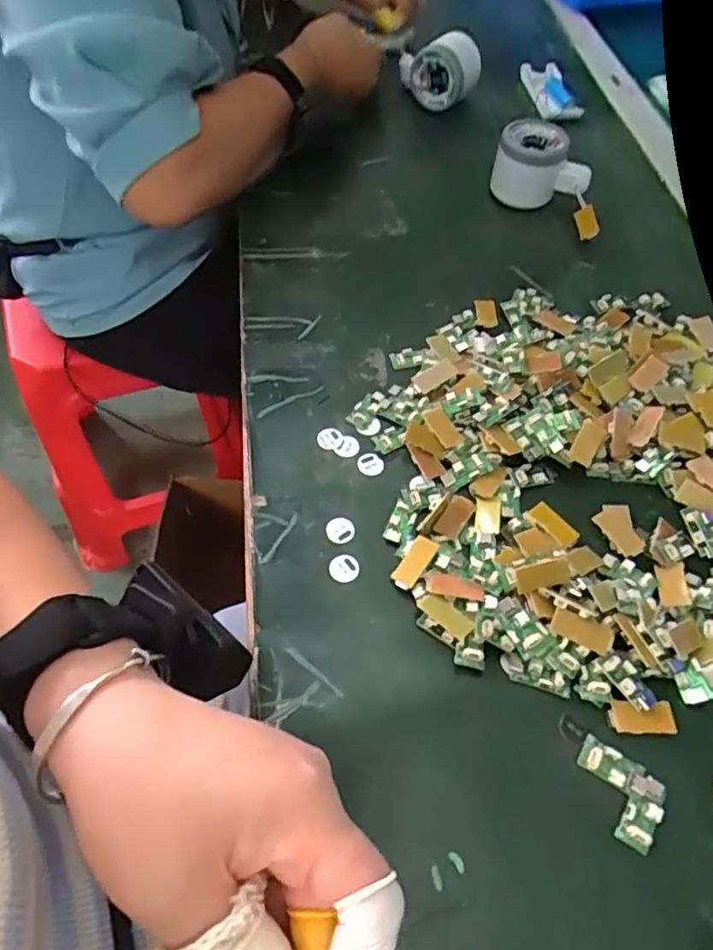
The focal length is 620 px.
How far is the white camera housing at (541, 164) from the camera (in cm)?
59.2
